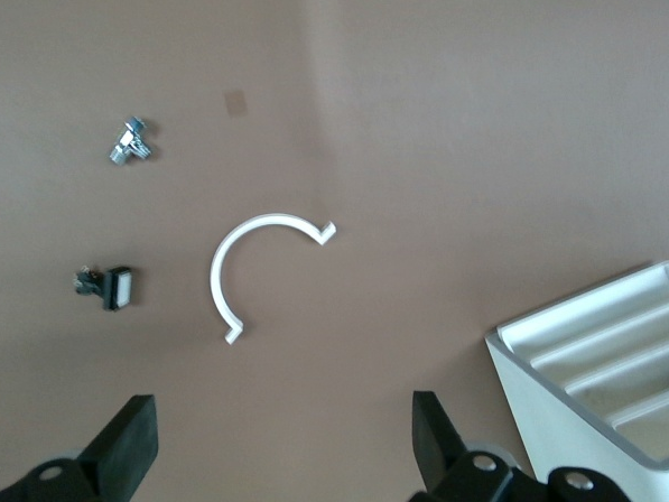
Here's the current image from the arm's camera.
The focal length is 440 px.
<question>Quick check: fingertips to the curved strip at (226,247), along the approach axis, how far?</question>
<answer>Still 38 cm.</answer>
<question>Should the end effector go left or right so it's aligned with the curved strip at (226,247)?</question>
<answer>Left, as far as I can tell.</answer>
